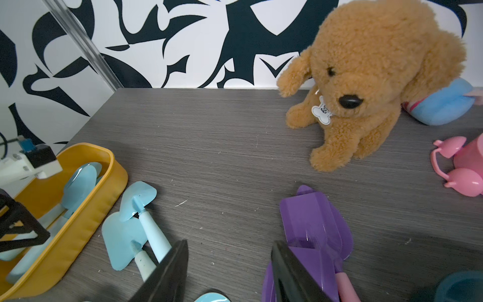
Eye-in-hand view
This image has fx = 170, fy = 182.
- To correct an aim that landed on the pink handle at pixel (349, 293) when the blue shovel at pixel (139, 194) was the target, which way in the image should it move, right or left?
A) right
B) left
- B
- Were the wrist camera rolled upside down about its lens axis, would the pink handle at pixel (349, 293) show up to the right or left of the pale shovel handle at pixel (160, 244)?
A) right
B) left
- B
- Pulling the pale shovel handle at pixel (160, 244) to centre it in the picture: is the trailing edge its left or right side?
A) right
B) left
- B
